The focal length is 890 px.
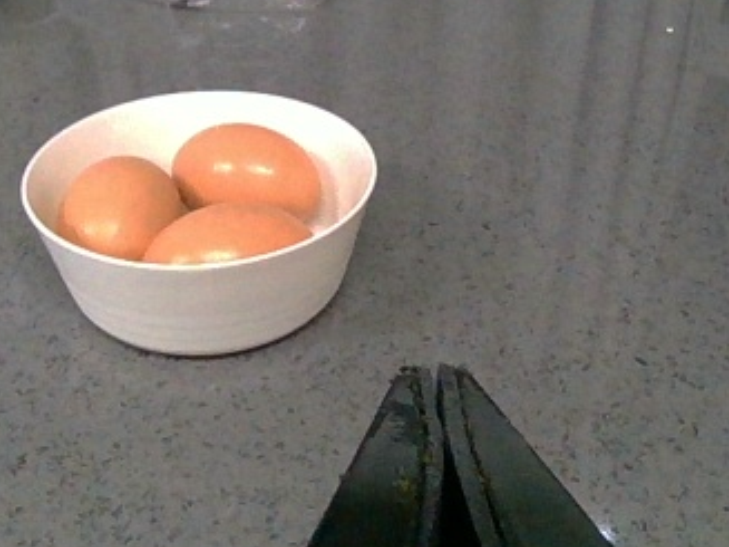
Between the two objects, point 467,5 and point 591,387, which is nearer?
point 591,387

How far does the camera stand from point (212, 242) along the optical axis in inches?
10.81

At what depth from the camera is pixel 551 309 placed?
323 mm

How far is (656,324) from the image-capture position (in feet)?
1.040

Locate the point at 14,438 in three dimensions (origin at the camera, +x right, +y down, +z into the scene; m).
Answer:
(-0.104, 0.049, 0.265)

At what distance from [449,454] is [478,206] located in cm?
29.9

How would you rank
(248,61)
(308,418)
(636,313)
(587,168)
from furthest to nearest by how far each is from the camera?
1. (248,61)
2. (587,168)
3. (636,313)
4. (308,418)

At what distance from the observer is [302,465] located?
0.260 m

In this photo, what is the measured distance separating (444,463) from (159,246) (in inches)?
8.18

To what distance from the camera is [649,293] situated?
13.10 inches

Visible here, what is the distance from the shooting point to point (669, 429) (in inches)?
10.88

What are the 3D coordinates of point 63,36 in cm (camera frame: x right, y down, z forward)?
(-18.4, -14.5, 52.7)

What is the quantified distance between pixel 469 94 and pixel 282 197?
0.186 meters

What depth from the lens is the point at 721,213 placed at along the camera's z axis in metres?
0.380

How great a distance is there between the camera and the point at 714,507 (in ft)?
0.832

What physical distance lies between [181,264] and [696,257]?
0.202 meters

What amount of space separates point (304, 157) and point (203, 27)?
9.85 inches

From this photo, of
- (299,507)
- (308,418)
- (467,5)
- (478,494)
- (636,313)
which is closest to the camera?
(478,494)

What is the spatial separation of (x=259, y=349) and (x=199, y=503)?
0.212 feet

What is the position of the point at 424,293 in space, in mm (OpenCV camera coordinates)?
(22, 7, 328)

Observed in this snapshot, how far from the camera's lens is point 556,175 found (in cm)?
40.3

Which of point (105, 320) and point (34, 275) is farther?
point (34, 275)
